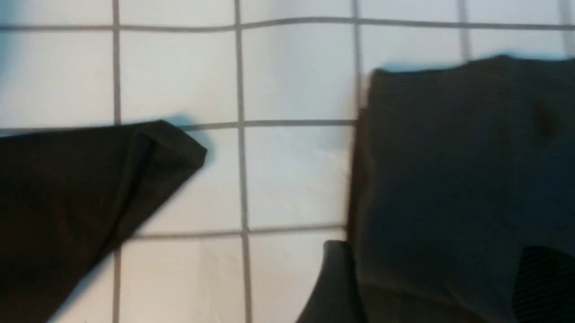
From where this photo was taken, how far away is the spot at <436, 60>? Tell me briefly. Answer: About 6.6 inches.
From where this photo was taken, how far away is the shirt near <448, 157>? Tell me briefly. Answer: About 6.4 inches.
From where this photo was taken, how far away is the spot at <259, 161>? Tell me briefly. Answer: About 6.1 inches.
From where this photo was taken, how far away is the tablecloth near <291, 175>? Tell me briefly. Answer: About 6.1 inches.
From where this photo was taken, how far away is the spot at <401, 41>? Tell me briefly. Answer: About 6.6 inches.
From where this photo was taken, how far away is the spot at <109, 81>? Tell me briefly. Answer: About 6.1 inches.
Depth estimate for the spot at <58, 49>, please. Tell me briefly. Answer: Depth: 6.1 inches.
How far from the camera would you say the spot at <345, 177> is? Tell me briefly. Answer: About 6.2 inches from the camera.
